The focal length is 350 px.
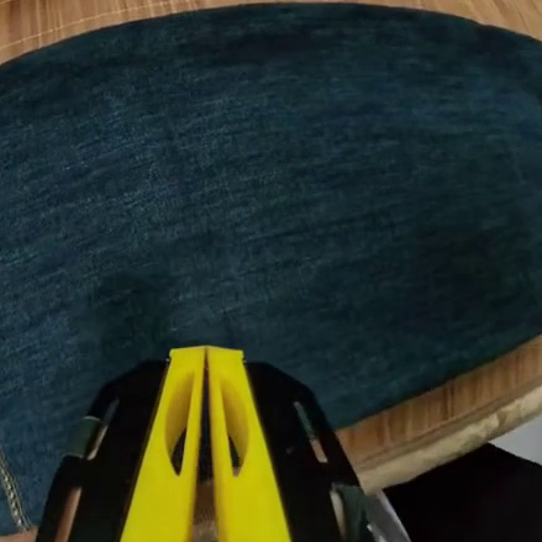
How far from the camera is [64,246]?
8.49 inches

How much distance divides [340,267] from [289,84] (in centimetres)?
15.0

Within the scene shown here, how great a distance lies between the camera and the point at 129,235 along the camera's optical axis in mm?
230

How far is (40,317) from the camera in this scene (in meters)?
0.204

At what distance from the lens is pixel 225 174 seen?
25.0cm

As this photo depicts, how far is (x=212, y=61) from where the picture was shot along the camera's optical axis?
9.89 inches

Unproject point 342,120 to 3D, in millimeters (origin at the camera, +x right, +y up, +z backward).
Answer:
(61, 124, -281)

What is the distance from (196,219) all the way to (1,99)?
17.5 cm

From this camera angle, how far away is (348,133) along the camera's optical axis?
281 mm

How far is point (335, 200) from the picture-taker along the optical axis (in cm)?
27.2

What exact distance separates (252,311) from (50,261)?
5.81 inches

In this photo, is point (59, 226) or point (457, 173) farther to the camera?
point (457, 173)

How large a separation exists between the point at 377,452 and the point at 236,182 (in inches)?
9.78

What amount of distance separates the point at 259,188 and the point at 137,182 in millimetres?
86

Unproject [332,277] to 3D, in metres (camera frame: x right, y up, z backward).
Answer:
(0.046, -0.004, -0.263)

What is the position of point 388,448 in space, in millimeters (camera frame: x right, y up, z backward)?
(110, -149, -277)

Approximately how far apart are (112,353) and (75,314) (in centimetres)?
3.8

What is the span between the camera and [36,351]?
0.200m

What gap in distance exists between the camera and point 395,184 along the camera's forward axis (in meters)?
0.289

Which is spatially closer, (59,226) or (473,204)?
(59,226)
